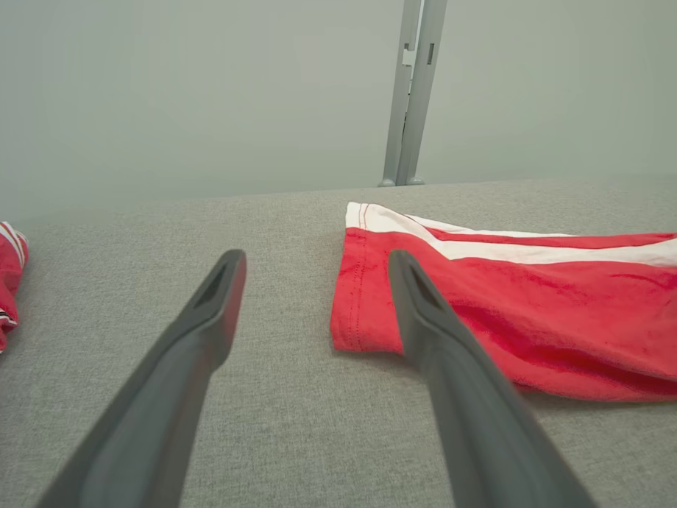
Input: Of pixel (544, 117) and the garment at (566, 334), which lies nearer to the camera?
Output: the garment at (566, 334)
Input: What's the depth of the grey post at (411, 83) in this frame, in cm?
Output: 67.8cm
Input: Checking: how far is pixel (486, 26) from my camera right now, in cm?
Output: 64.4cm
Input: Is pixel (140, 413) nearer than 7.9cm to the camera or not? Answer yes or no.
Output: yes
